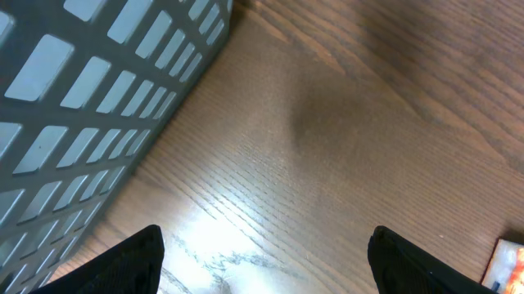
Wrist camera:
My fingers vs the grey basket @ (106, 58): how far apart, left to right? [centimeters]
Answer:
left 7.0 cm
in gripper frame, up/down to the grey basket? [centimeters]
Answer:
up 5.6 cm
Along the viewing direction, how far away is the grey basket? [centimeters]
Answer:
about 11.9 cm
